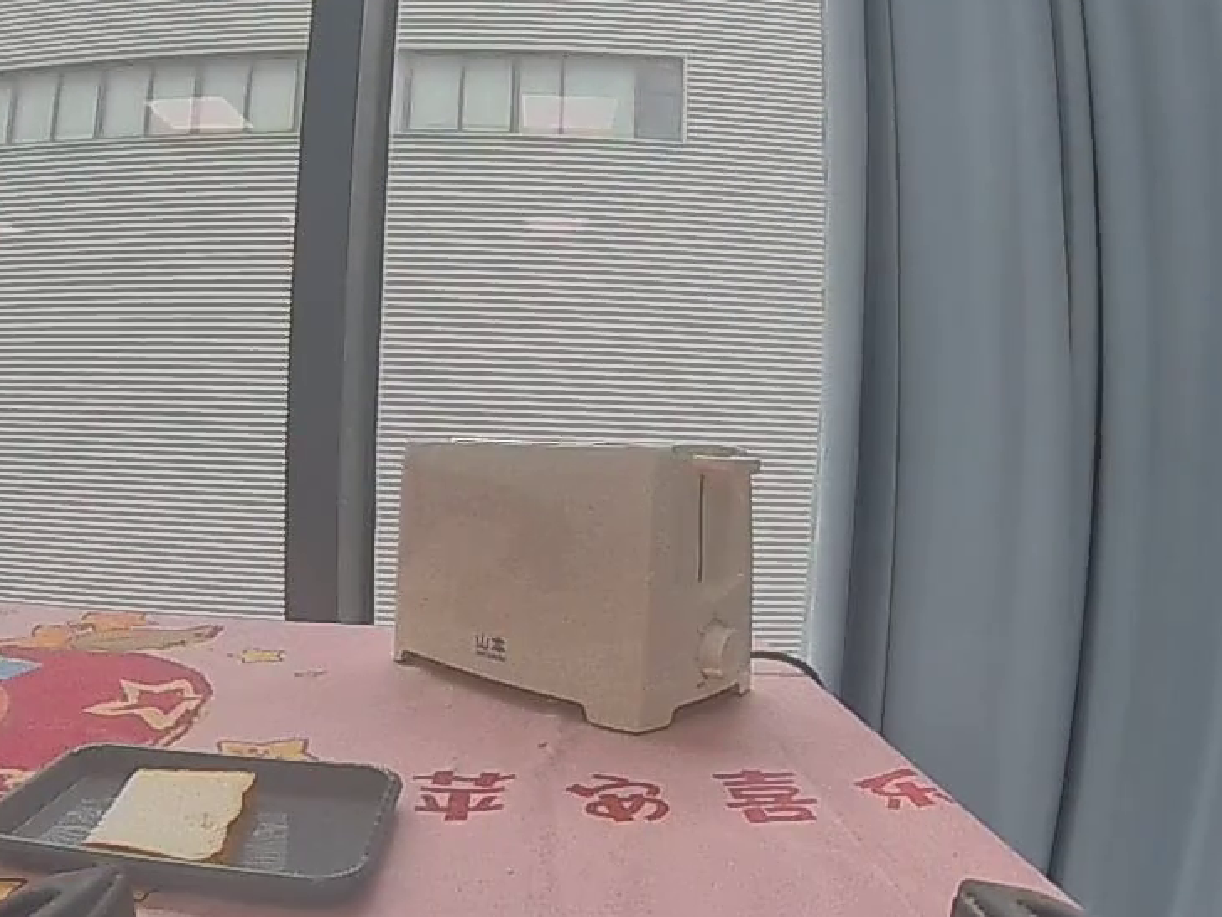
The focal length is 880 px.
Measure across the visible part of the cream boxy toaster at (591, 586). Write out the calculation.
True span ~ 23.8 cm
Opposite edges: (397, 579), (751, 592)
Apparent span = sqrt((751 - 397)**2 + (592 - 579)**2) = 354 px
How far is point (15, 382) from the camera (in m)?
1.12
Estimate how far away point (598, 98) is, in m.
1.05
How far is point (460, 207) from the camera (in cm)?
105.3
